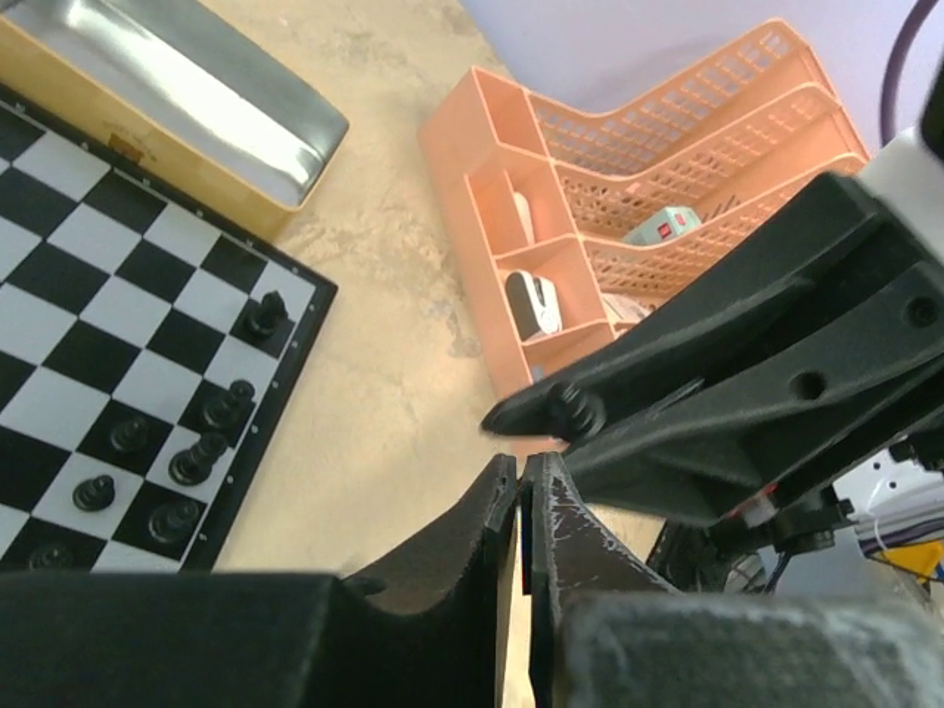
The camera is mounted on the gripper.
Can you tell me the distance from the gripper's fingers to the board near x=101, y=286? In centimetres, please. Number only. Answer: 30.3
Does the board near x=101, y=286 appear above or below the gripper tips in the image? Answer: Above.
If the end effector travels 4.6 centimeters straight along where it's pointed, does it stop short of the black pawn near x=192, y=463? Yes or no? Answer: Yes.
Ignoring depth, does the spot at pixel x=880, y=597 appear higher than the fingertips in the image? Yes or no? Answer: No.
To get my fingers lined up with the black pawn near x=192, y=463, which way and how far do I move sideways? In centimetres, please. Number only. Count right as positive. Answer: -17.1
